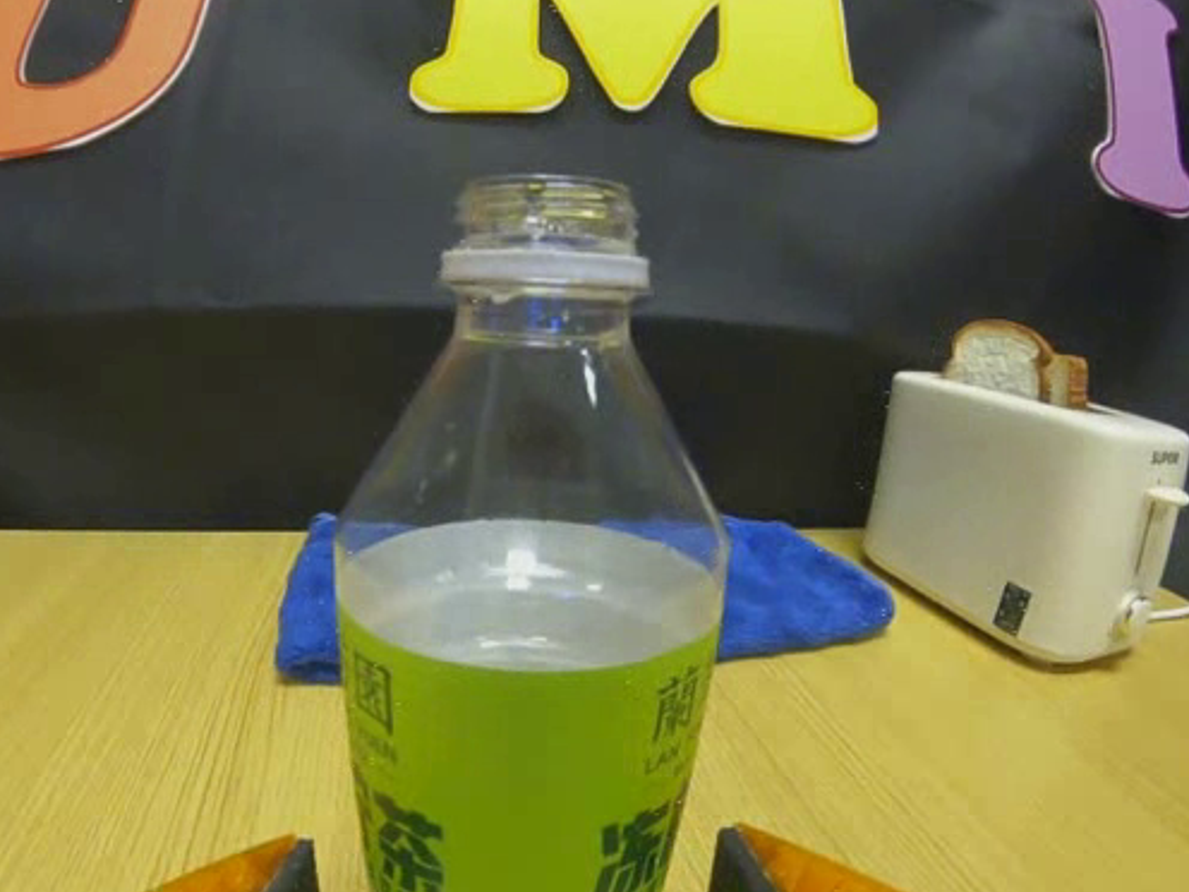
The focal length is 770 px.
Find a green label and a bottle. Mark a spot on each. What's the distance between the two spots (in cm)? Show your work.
Green label: pixel (523, 763), depth ≈ 10.0 cm
Bottle: pixel (535, 547), depth ≈ 9.9 cm
Difference in the image plane ≈ 3.3 cm
Depth difference = 10.0 - 9.9 = 0.1 cm
Straight-line distance = √(difference in the image plane² + depth difference²) = √(3.3² + 0.1²) = 3.3 cm
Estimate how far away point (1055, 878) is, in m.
0.180
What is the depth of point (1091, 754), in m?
0.249
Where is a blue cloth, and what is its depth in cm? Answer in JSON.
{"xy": [801, 595], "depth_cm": 38.1}
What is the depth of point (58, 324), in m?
0.445
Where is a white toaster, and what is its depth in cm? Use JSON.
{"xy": [1024, 487], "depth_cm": 33.4}
